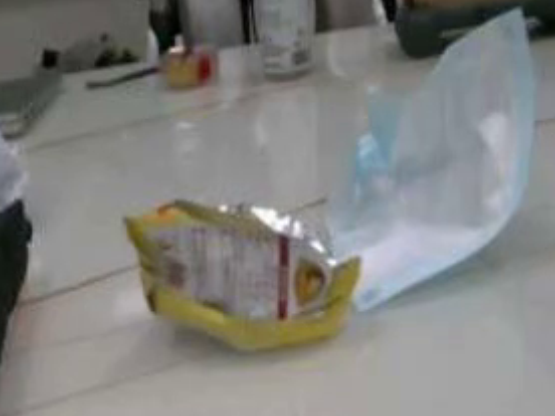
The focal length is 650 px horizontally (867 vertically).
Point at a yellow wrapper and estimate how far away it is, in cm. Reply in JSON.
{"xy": [236, 274], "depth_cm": 29.5}
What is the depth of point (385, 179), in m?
0.353
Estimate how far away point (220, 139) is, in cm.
57.2
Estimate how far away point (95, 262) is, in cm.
40.7
